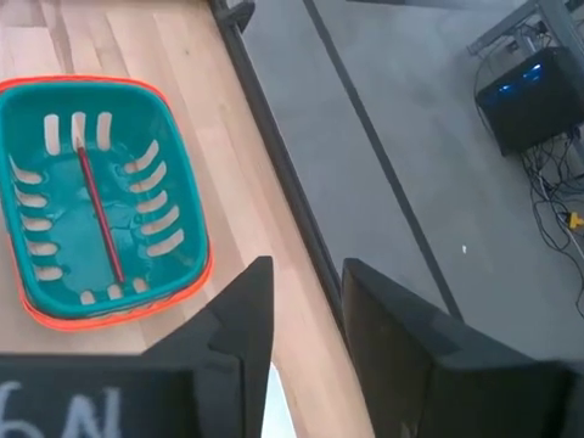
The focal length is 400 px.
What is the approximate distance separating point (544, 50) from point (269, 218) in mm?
2593

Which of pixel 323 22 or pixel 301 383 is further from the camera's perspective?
pixel 323 22

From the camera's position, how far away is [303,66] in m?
2.017

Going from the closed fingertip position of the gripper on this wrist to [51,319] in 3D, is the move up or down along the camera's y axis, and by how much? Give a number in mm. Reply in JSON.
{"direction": "down", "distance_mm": 61}

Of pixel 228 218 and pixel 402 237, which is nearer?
pixel 228 218

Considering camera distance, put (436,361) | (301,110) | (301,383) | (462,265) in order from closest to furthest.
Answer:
(436,361), (301,383), (301,110), (462,265)

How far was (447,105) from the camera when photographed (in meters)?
2.551

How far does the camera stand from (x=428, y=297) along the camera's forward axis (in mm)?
1926

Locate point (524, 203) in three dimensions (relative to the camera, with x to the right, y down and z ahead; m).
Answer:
(1.501, -0.098, 2.646)

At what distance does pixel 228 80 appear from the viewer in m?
0.581

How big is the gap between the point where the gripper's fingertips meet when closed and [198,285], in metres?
0.277

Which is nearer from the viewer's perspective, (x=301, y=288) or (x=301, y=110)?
(x=301, y=288)

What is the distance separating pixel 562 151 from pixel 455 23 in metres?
1.188

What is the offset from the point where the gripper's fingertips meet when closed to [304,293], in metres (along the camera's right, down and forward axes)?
(0.013, 0.082, 0.420)

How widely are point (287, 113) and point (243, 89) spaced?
1298 millimetres

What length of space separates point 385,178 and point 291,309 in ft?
5.350

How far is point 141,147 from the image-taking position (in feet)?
1.462

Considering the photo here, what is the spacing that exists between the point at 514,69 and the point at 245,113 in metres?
2.572

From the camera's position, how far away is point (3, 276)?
1.181 feet

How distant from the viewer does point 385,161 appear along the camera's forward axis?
2.086 metres

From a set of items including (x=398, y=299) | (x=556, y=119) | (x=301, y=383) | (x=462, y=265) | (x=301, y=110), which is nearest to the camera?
(x=398, y=299)

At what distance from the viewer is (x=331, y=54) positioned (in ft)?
7.089

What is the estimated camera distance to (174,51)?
0.549m

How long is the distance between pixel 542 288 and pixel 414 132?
3.989 feet

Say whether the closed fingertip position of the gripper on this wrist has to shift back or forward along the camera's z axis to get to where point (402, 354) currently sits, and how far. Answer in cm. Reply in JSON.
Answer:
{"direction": "back", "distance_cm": 4.0}

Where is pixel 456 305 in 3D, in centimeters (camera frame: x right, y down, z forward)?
(81.0, 42.9, 200.5)

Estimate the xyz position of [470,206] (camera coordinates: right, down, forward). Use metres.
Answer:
(1.017, -0.073, 2.333)
